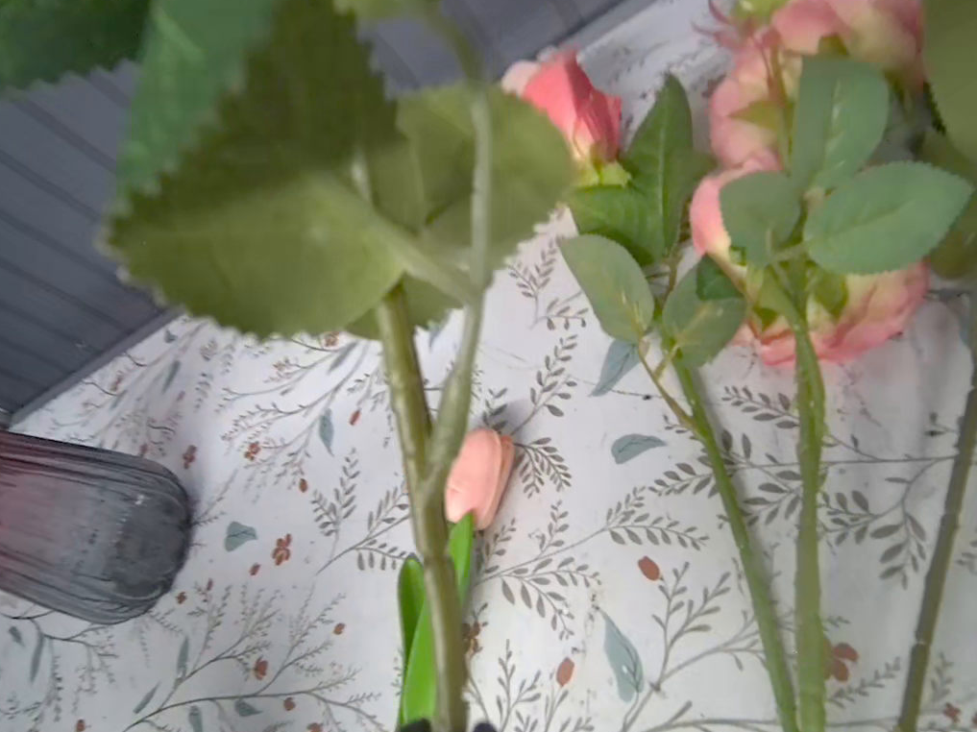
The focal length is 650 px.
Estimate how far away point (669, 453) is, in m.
0.264
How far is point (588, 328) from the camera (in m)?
0.312
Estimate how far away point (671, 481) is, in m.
0.259
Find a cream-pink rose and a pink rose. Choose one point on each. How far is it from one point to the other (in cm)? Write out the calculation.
Cream-pink rose: pixel (885, 298), depth ~ 20.8 cm
Pink rose: pixel (552, 82), depth ~ 30.4 cm
Difference across the image ~ 14.2 cm
Depth difference = 30.4 - 20.8 = 9.6 cm
Total distance = sqrt(difference across the image**2 + depth difference**2) = sqrt(14.2**2 + 9.6**2) = 17.1 cm
